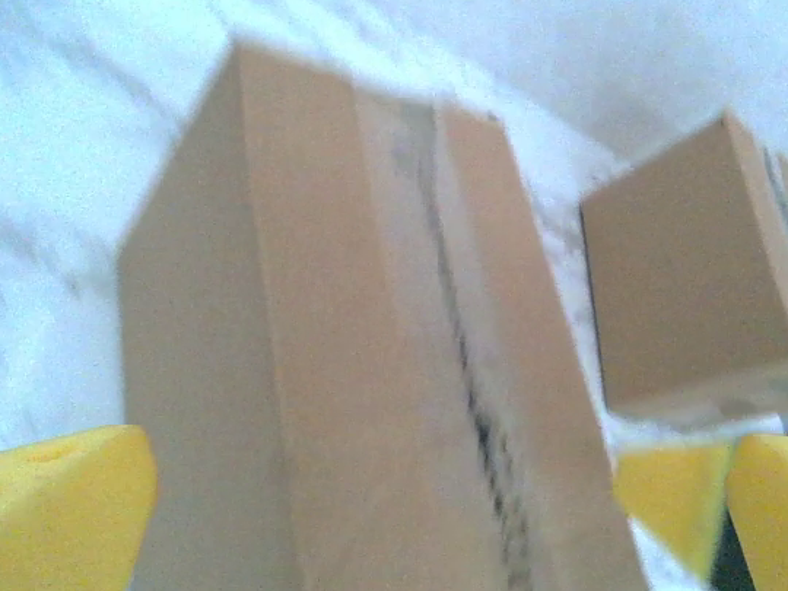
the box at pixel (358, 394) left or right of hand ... left
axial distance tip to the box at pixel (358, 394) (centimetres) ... 6
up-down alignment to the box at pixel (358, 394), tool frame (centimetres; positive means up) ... -4
